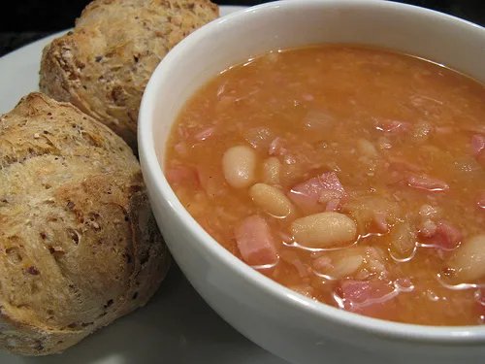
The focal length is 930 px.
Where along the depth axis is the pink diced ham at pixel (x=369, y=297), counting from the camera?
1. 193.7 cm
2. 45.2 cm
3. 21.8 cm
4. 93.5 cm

3

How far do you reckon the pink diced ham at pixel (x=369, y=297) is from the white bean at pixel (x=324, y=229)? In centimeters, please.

2.0 cm

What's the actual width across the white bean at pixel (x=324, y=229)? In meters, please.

0.008 m

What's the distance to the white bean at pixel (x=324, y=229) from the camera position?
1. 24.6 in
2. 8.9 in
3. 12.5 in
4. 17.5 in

2

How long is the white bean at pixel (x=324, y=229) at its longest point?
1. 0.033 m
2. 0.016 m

2

